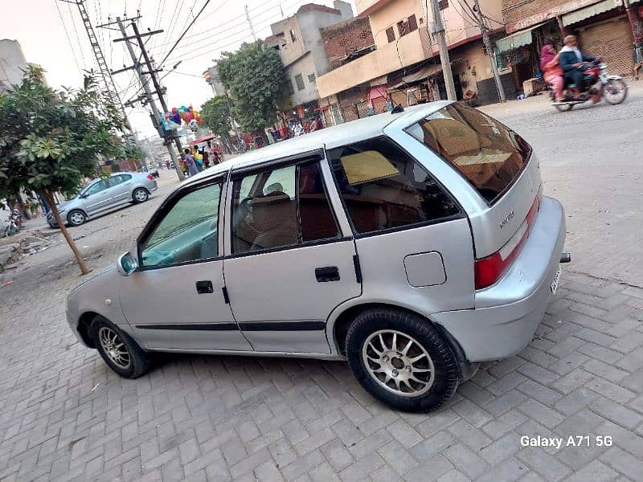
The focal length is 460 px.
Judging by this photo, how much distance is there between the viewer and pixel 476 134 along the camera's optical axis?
9.73ft

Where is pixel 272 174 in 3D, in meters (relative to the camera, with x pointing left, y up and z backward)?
(0.32, 0.43, -2.97)

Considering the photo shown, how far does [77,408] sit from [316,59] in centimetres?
3534

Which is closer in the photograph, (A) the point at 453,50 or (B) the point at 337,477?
(B) the point at 337,477

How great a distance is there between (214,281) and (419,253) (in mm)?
1496

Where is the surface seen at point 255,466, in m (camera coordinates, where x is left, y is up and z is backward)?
(0.39, -1.33, -2.68)

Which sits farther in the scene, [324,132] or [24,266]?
[24,266]

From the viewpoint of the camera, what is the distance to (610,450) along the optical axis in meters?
2.11

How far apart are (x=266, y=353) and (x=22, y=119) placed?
25.0 ft

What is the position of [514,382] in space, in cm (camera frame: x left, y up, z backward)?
(-116, -85, -274)

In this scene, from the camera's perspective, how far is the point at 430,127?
276cm

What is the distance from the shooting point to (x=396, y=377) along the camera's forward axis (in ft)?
8.82

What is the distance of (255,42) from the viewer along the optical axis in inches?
1597

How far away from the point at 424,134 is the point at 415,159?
0.92 feet

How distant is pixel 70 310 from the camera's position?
4316 mm

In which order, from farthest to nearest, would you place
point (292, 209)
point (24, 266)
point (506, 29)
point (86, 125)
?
1. point (506, 29)
2. point (24, 266)
3. point (86, 125)
4. point (292, 209)

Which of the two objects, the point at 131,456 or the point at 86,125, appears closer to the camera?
the point at 131,456

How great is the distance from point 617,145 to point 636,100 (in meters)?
4.88

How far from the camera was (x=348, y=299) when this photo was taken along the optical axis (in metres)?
2.63

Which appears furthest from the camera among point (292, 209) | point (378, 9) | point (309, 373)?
point (378, 9)

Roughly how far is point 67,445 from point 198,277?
1683mm

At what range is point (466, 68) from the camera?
81.2ft

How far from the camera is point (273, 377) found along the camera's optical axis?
354 centimetres
